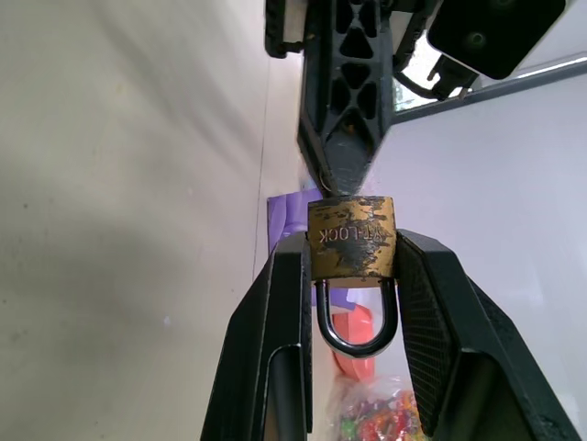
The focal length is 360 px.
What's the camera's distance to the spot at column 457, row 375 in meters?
0.060 m.

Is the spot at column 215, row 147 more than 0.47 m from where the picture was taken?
No.

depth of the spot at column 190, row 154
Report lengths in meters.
0.236 m.

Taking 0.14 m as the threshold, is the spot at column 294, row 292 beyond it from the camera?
No.

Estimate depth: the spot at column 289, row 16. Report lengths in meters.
0.120 m.

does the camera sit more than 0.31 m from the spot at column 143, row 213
No.

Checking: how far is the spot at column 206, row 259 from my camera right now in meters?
0.234 m.

